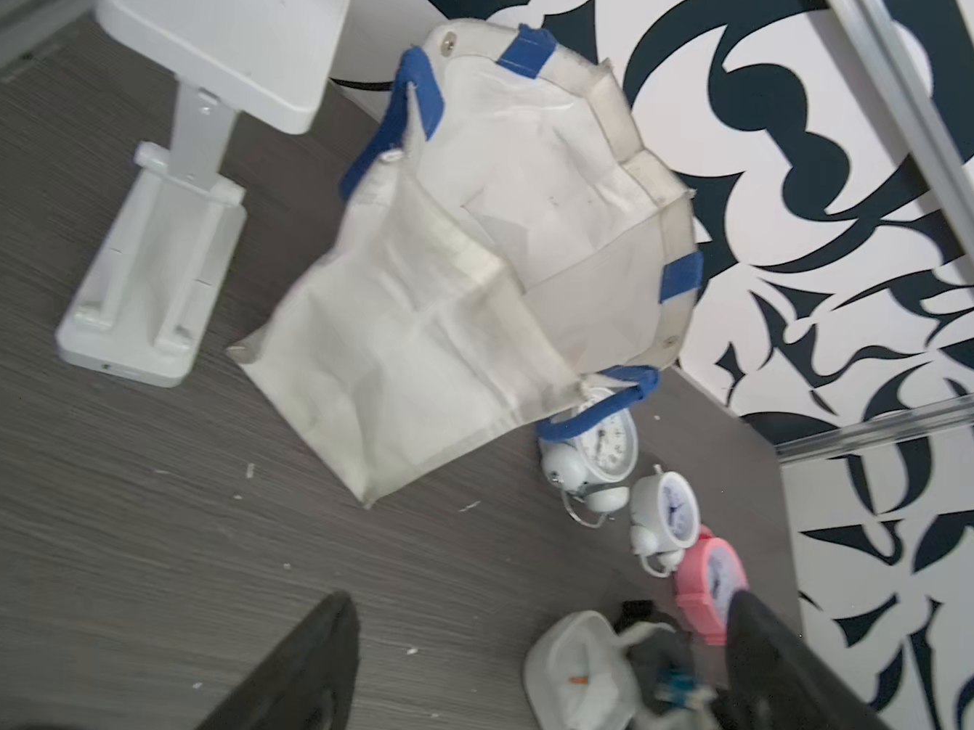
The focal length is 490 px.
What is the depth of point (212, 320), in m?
0.363
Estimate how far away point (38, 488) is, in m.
0.272
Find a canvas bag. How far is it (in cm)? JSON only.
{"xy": [505, 281], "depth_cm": 23.7}
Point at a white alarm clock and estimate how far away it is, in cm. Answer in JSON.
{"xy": [587, 462], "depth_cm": 50.9}
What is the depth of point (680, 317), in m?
0.381
